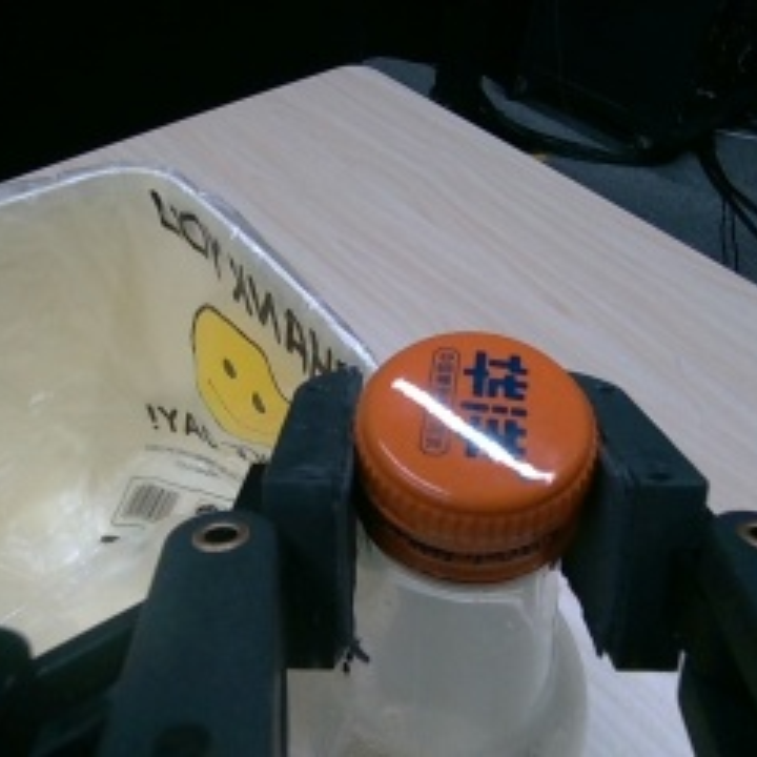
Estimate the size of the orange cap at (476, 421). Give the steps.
True span ≈ 3.3 cm
Edges: (476, 332), (476, 581)
Span in pixels = 581 - 332 = 249 px
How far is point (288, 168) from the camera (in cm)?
49.4
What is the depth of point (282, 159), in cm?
50.0
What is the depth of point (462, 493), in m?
0.076
